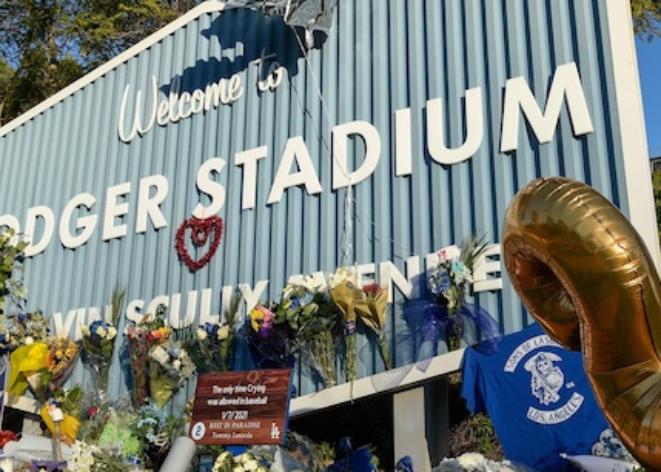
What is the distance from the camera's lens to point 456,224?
6791 millimetres

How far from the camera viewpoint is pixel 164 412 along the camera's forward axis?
7.31m

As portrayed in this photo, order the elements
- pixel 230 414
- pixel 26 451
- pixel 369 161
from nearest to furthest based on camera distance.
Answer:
pixel 230 414 → pixel 26 451 → pixel 369 161

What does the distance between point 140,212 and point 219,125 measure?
4.40 feet

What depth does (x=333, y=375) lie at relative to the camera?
23.2 ft

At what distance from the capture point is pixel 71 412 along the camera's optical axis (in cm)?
734

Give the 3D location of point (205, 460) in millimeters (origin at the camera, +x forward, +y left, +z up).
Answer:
(5968, 893, -1604)

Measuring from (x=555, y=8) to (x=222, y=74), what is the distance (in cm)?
386

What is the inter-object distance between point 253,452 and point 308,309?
1.46 metres

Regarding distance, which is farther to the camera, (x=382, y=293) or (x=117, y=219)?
(x=117, y=219)

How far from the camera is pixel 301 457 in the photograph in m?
6.58

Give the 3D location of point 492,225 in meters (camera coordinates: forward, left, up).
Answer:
(6.60, -1.27, 0.08)

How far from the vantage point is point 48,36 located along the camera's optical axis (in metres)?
16.2

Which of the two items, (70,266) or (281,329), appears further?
(70,266)

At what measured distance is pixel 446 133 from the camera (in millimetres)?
7108

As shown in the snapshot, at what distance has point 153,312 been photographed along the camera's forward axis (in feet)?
28.7

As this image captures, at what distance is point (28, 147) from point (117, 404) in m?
4.96

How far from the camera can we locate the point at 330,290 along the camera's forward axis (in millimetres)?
7070

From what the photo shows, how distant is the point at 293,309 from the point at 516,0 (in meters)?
3.21

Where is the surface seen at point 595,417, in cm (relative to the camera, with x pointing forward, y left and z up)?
(561, -178, -121)

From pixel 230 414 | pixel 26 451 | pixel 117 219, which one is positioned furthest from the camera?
pixel 117 219

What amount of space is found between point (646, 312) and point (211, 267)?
5.96m
